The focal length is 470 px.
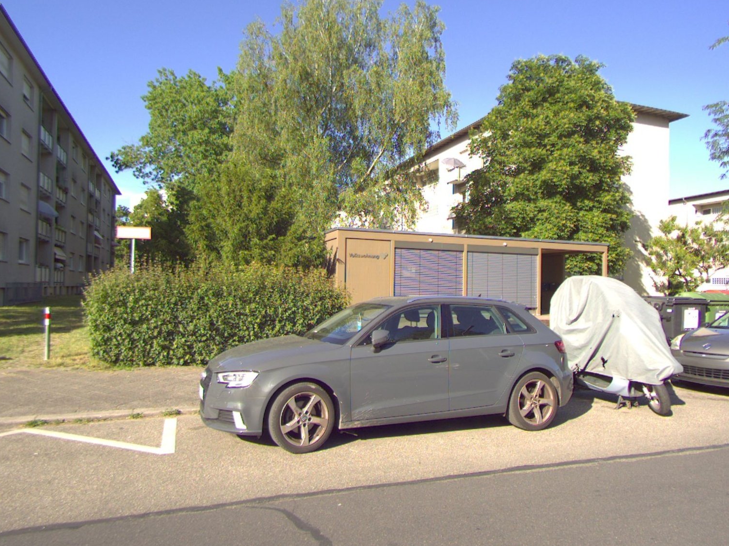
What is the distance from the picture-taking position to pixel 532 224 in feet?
80.6

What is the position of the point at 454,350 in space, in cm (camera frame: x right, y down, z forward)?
(91, 77, 493)

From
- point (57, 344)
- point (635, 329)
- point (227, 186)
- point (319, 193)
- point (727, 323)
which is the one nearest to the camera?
point (635, 329)

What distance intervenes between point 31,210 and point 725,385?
2993cm

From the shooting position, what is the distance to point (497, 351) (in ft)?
16.8

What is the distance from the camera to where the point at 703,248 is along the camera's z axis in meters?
30.6

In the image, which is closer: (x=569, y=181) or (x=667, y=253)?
(x=569, y=181)

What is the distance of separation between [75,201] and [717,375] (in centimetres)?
4037

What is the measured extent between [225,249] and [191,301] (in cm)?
550

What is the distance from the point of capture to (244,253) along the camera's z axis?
1372 centimetres

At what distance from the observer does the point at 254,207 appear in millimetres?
14166

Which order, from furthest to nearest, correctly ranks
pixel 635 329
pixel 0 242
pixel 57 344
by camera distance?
pixel 0 242
pixel 57 344
pixel 635 329

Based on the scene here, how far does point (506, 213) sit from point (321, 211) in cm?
1053

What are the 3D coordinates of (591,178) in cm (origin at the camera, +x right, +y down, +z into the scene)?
(1087, -438, 2354)

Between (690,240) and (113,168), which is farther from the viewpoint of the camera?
(113,168)

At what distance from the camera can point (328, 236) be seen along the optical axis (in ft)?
51.6

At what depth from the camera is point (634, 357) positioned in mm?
6252

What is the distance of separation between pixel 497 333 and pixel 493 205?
20.7m

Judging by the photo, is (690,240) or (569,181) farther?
(690,240)

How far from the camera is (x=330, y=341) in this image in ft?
15.0

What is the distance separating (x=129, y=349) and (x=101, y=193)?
47.2 m

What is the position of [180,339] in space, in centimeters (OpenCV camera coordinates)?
(-328, 115, 828)

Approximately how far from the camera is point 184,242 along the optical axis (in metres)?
15.3
